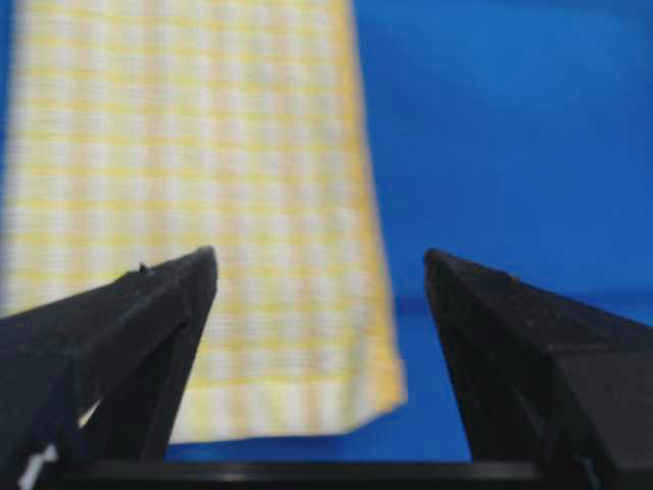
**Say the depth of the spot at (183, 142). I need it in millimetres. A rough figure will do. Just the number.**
264

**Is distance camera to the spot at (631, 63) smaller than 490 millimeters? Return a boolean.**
true

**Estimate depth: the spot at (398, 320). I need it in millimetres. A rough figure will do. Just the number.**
262

